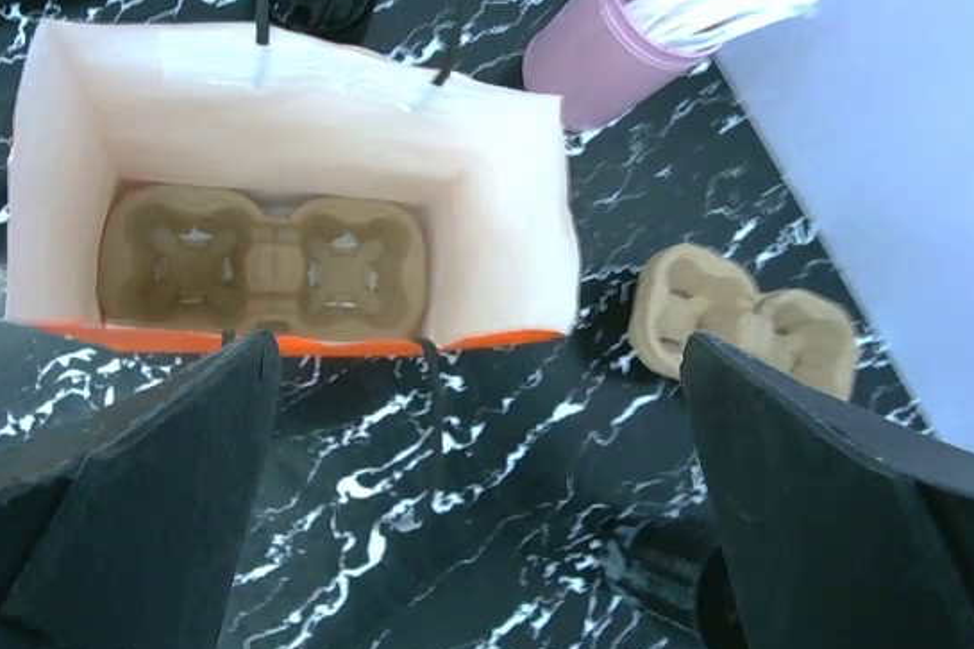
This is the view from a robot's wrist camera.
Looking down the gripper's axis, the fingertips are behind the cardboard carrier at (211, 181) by 251 millimeters.
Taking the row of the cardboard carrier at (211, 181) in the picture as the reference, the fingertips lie below it.
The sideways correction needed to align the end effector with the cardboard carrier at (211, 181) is 178 millimeters to the left.
